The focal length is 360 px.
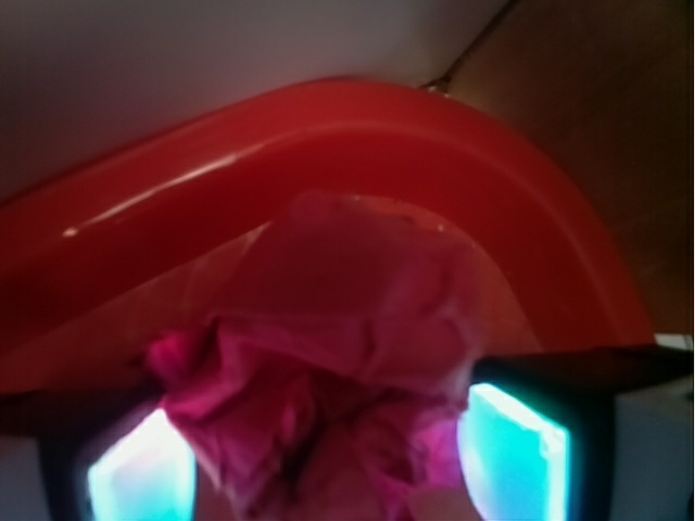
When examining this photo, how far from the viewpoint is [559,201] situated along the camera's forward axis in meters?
0.07

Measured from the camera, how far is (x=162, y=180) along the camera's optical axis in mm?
63

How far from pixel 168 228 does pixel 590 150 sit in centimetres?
8.5

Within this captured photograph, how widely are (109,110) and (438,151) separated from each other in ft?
0.20

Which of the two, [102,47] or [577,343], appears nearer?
[102,47]

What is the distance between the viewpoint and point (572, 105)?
0.222 feet

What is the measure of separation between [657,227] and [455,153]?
0.137ft

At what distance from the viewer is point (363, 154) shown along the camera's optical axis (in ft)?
0.25

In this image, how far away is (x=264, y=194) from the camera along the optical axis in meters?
0.07

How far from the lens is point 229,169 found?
0.219 ft

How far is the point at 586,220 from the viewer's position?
0.07 meters

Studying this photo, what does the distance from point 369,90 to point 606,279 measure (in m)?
0.07

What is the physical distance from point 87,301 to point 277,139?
0.163 ft

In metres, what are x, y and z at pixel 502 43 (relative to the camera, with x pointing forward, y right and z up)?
(0.074, 0.038, 0.048)

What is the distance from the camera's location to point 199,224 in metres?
0.07

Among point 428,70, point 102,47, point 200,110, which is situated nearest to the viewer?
point 102,47

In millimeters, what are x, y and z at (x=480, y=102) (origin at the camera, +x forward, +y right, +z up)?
(87, 37, 41)

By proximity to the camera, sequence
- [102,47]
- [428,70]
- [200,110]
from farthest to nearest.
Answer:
[428,70] > [200,110] > [102,47]

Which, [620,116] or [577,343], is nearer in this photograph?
[620,116]

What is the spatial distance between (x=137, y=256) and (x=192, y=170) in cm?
2.0

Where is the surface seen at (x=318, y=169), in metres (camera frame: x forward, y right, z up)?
(0.075, -0.002, 0.020)

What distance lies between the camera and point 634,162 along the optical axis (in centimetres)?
6.2

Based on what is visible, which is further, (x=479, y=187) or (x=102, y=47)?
(x=479, y=187)
